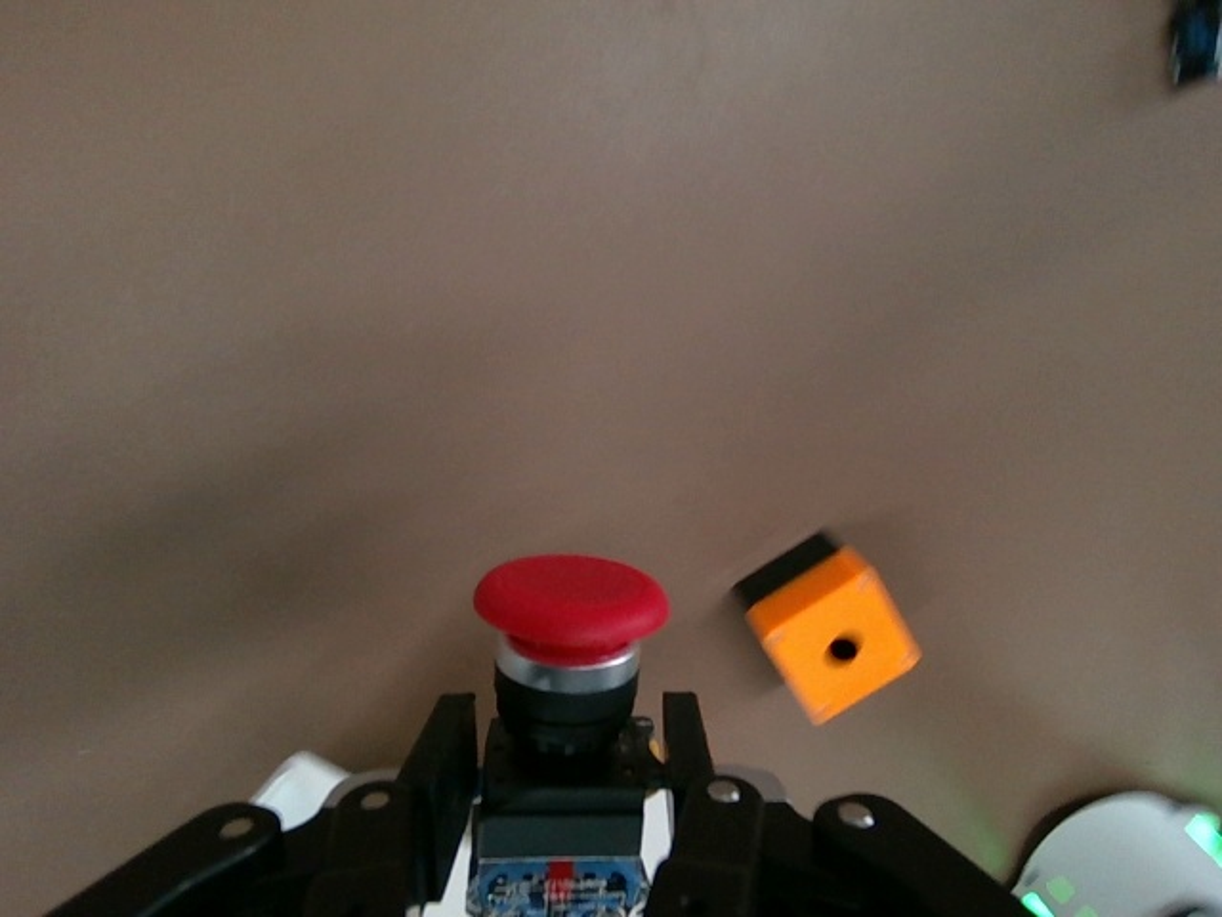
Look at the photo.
Q1. The red-capped button: how wide? Measure in centimetres. No need to be exact.
A1. 4

Q2. How far does the camera sit from the red-capped button? Measure in centimetres. No need to be exact.
A2. 13

